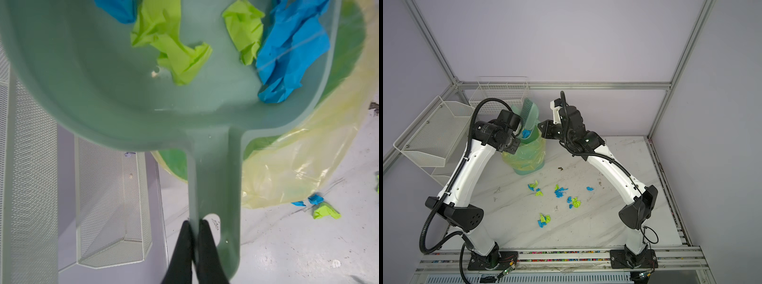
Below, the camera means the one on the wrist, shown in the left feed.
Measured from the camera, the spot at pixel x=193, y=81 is 10.0 centimeters away.
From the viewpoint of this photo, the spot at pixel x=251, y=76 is 10.4 centimeters away.
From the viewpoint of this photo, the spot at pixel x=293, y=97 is 9.7 centimeters away.
